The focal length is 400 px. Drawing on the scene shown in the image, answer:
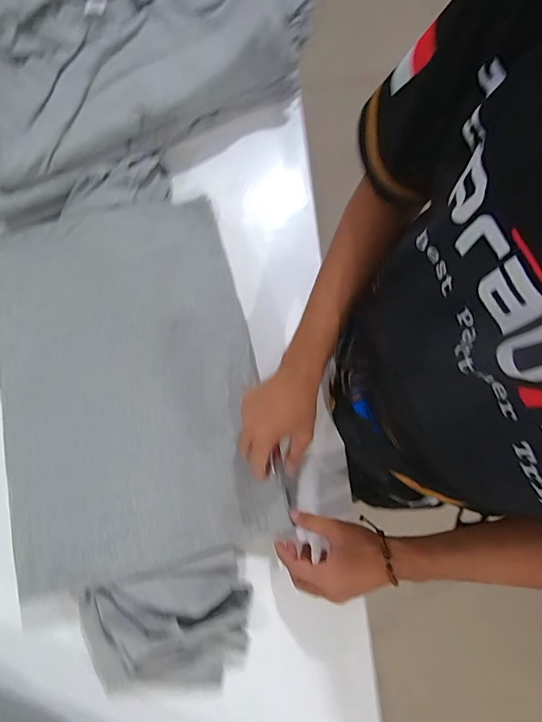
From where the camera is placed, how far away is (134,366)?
55.5 centimetres

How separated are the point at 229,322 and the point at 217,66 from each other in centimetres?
43.9

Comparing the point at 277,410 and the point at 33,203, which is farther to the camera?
the point at 33,203

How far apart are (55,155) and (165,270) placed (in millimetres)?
244

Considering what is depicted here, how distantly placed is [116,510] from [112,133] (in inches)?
22.44

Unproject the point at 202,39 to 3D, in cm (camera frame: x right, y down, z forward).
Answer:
(-11.5, -51.6, 65.4)

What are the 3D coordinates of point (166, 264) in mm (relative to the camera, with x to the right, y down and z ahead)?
(-164, -147, 610)

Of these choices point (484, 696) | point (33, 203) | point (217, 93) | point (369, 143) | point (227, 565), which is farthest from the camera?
point (484, 696)

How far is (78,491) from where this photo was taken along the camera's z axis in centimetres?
49.7

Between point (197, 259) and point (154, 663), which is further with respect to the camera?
point (197, 259)

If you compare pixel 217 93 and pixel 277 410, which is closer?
pixel 277 410

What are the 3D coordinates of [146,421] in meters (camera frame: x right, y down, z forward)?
(-0.176, 0.085, 0.542)

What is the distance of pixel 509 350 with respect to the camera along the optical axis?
27.0 centimetres

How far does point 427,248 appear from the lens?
1.073ft

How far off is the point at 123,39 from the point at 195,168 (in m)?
0.225

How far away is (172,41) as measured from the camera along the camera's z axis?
0.647 meters

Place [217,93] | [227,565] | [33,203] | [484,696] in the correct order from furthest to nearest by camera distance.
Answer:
[484,696]
[217,93]
[33,203]
[227,565]

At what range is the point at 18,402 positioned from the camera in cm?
51.7

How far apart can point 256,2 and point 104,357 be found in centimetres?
59.9

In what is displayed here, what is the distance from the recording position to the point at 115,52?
638 millimetres

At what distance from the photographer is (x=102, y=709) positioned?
475 mm

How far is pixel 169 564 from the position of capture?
1.603 ft

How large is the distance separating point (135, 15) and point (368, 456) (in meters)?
0.766
